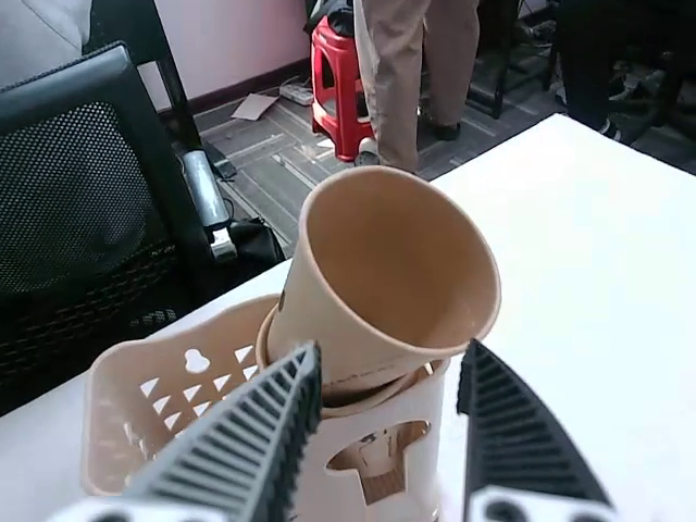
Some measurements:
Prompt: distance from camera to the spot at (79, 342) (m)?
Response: 0.669 metres, roughly.

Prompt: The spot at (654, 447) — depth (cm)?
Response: That's 33.0 centimetres.

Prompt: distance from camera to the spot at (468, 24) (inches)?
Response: Roughly 60.8 inches.

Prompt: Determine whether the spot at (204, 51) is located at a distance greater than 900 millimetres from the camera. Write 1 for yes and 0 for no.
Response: 1

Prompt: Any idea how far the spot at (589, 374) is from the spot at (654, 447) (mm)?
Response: I'd say 62 millimetres.

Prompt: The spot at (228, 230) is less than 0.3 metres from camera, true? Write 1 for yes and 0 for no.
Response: 0

